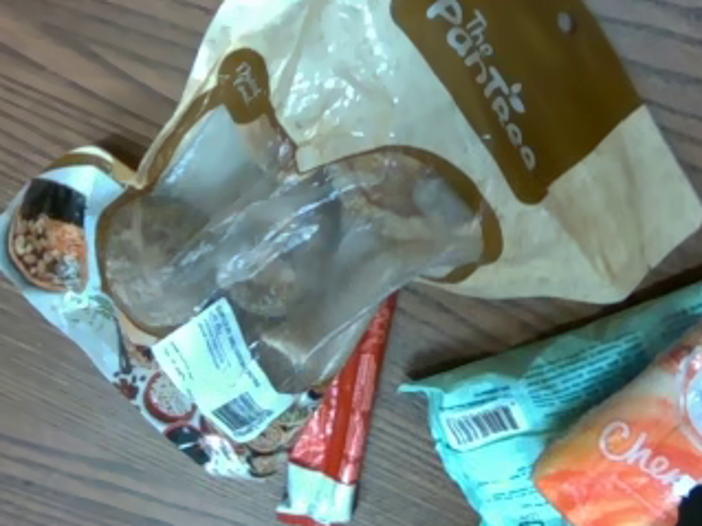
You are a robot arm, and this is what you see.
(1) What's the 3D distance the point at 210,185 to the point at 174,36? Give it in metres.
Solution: 0.055 m
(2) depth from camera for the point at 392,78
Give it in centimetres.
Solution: 20.2 cm
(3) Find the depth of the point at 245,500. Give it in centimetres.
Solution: 30.3 cm
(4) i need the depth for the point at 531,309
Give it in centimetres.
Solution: 25.8 cm
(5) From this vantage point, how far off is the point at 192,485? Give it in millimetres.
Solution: 304 mm
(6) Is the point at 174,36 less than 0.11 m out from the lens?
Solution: no
